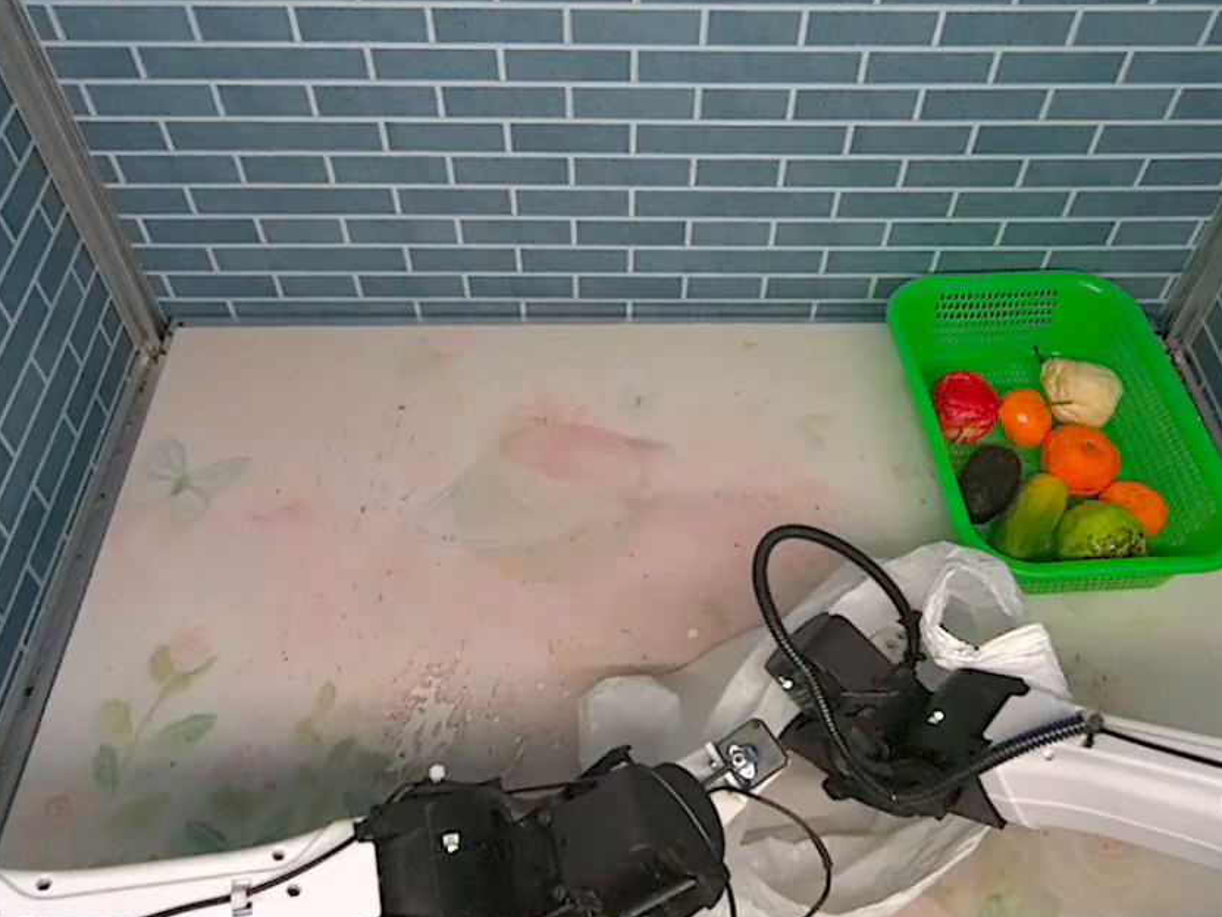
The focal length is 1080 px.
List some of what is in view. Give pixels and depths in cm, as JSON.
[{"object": "red toy fruit in bag", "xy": [968, 407], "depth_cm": 108.5}, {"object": "green toy fruit in basket", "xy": [1087, 528], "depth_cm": 98.6}]
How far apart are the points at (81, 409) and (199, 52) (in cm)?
40.1
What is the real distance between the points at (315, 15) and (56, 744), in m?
0.680
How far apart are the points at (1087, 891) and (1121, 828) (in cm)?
35.0
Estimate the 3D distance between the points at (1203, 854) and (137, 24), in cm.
103.7
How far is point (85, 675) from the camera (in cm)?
96.3
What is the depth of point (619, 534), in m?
1.061
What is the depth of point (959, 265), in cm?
121.9
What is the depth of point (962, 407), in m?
1.086
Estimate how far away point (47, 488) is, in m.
1.067
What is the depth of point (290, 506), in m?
1.084
